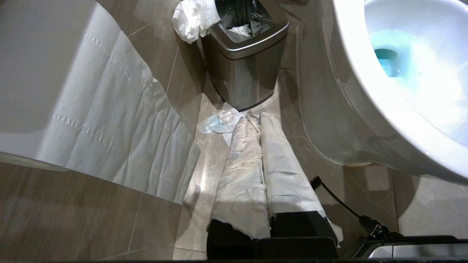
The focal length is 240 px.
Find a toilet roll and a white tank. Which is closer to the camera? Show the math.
Toilet roll: pixel (90, 119), depth ~ 15.0 cm
White tank: pixel (384, 103), depth ~ 33.5 cm
Comparison: 15.0 < 33.5
Closer: toilet roll
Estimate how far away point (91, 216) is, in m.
0.307
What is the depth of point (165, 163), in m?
0.282
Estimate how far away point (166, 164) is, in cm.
28.8
